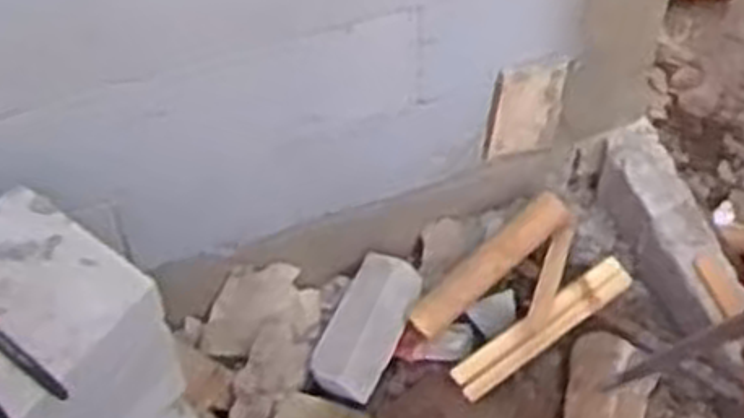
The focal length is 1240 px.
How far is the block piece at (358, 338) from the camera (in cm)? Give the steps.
Edges: (403, 259), (331, 395)
Real size ≈ 21.9 cm
Size in the image = √((403 - 331)² + (395 - 259)²) = 154 px
Depth = focal length × real size / size in the image = 1240 × 21.9 / 154 = 176.3 cm
